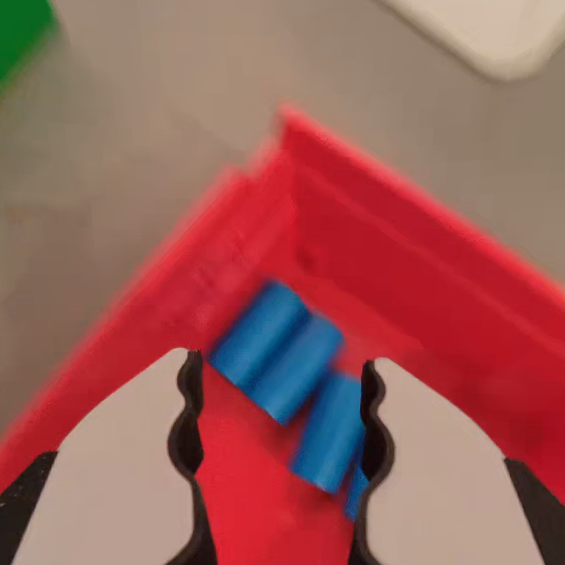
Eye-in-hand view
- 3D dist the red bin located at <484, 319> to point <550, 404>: 6 centimeters
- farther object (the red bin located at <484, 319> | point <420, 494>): The red bin located at <484, 319>
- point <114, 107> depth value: 36 centimeters
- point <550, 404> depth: 24 centimeters
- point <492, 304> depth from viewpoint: 22 centimeters
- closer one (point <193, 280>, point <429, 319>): Point <193, 280>
